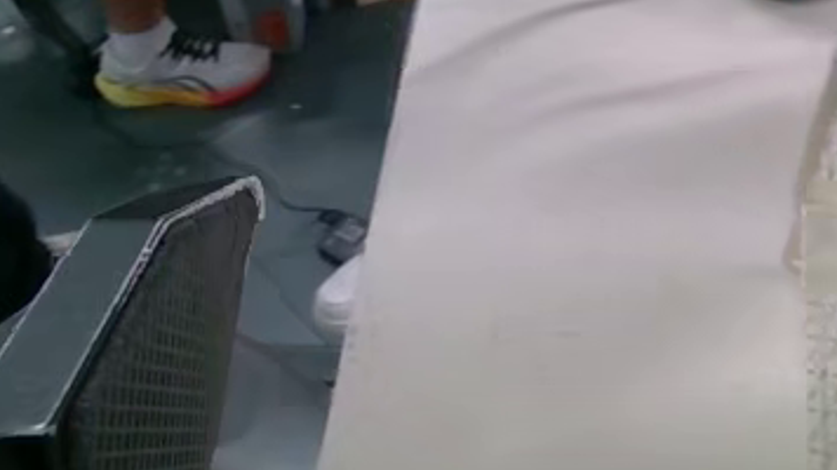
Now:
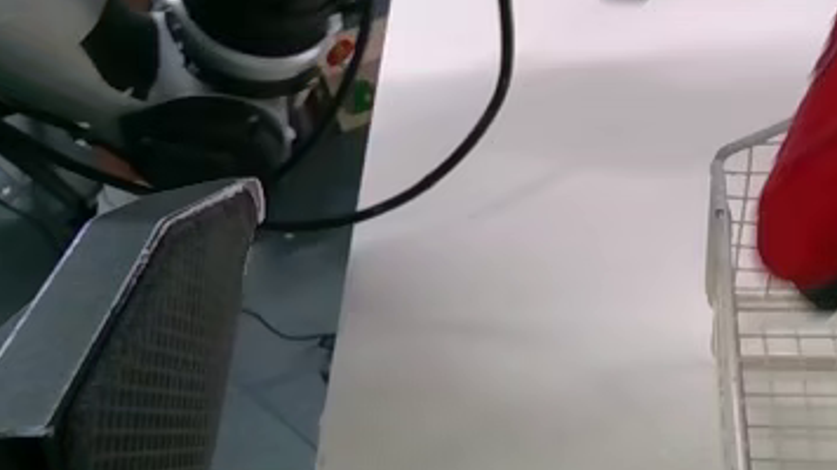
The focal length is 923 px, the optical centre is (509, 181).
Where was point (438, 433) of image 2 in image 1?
[493, 318]
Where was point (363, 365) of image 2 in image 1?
[414, 238]
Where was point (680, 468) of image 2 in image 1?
[755, 381]
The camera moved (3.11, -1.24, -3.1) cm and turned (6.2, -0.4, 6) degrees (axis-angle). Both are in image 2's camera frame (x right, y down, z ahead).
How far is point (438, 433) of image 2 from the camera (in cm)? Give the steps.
Same point in image 1: (493, 318)
Lens distortion: small
With the camera's turn undone = (493, 318) rotated by (-6.2, 0.4, -6) degrees = (519, 423)
Disparity in x = 519 - 438 = 81 px
Pixels from centre = 519 - 509 = 10 px
Depth = (focal length * move right - pixels from centre * move ahead) / disparity = (923 * 3.11 - 10 * (-3.1)) / 81 = (2870.53 - (-31)) / 81 = 2901.53 / 81 = 35.8 cm
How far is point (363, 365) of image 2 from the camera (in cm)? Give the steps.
Same point in image 1: (414, 238)
Lens distortion: small
With the camera's turn undone = (414, 238) rotated by (-6.2, 0.4, -6) degrees = (431, 349)
Disparity in x = 431 - 363 = 68 px
Pixels from centre = 431 - 509 = -78 px
Depth = (focal length * move right - pixels from centre * move ahead) / disparity = (923 * 3.11 - (-78) * (-3.1)) / 68 = (2870.53 - 241.8) / 68 = 2628.73 / 68 = 38.7 cm
